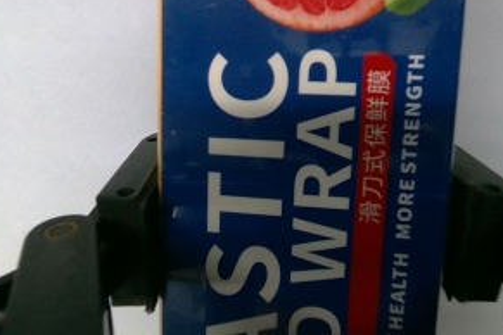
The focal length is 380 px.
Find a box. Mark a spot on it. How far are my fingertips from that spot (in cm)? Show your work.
Where the fingertips would meet: at (288, 156), depth ≈ 11.2 cm
Box: at (313, 6), depth ≈ 5.4 cm
Forward = object depth - fingertip depth = 5.4 - 11.2 = -5.8 cm
Right of the fingertips ≈ -0.1 cm
Down from the fingertips ≈ -2.6 cm
Straight-line distance = √(forward² + right² + down²) = √((-5.8)² + (-0.1)² + (-2.6)²) = 6.4 cm
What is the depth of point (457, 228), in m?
0.068
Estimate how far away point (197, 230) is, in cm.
6.1
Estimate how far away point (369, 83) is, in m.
0.054
